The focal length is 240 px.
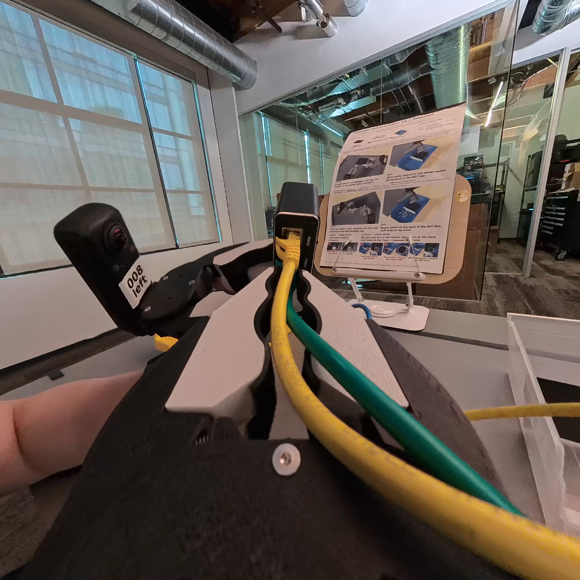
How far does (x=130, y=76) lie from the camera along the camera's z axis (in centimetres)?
258.0

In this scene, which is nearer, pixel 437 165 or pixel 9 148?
pixel 437 165

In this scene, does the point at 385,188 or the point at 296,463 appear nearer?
the point at 296,463

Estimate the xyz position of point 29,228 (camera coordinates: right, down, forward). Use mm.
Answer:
(-2200, -519, 2053)

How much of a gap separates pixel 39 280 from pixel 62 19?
2238mm

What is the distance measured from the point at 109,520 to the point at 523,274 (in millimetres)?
4496

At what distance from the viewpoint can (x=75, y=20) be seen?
213.5 centimetres

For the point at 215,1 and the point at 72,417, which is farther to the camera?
the point at 215,1

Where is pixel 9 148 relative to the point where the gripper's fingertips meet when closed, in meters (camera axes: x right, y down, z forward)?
(-2.229, -1.113, 1.779)

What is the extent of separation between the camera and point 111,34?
2.353m

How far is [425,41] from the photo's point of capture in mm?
2793

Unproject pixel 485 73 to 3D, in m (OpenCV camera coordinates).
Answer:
(2.966, -3.281, 3.684)

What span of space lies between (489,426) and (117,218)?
47.3 centimetres

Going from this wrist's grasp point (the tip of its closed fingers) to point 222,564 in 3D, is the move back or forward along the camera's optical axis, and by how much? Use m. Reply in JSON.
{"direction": "back", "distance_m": 0.116}

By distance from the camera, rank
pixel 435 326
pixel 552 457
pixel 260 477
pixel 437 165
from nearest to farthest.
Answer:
1. pixel 260 477
2. pixel 552 457
3. pixel 437 165
4. pixel 435 326

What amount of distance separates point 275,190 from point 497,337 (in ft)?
15.693

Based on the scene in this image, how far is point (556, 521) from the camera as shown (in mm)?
194

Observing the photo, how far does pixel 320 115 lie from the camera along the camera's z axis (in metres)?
4.264

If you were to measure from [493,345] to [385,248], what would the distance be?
0.954ft

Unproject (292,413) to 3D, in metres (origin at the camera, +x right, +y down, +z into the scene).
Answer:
(0.004, 0.186, 0.366)

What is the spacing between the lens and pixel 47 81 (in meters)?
2.079

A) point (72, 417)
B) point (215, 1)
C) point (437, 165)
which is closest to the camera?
point (72, 417)

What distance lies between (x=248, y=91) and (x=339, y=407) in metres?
4.028

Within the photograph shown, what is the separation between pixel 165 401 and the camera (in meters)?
0.066

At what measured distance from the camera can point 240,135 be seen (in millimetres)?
3241

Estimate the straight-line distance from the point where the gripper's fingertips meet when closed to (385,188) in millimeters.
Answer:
537

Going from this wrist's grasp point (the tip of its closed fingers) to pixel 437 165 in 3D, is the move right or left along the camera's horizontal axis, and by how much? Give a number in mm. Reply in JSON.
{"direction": "right", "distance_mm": 321}
